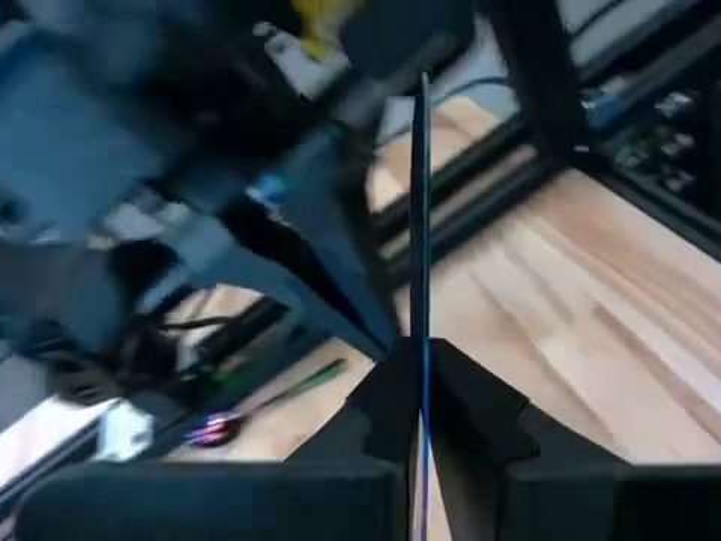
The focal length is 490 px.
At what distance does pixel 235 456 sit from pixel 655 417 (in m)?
0.293

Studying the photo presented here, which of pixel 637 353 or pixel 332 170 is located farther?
pixel 637 353

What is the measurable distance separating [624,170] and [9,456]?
633 millimetres

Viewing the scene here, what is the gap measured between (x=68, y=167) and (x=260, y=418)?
30.3cm

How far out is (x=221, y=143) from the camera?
0.159 metres

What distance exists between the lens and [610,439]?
251 mm

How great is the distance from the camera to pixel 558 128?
1.185 feet

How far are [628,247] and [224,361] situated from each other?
1.066ft

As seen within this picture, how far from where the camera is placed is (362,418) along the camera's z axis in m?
0.069

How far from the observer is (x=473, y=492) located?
69mm

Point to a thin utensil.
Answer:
(421, 211)

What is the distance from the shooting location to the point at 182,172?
16.2 centimetres

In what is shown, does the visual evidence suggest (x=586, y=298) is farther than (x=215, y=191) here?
Yes

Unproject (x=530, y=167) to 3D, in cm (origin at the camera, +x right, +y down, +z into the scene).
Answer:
(13.5, -8.1, 38.0)

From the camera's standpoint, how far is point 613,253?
31.8 cm

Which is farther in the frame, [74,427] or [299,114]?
[74,427]

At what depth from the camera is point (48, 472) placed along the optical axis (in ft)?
1.460

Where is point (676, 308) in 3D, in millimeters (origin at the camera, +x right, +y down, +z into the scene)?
(184, 22, 274)
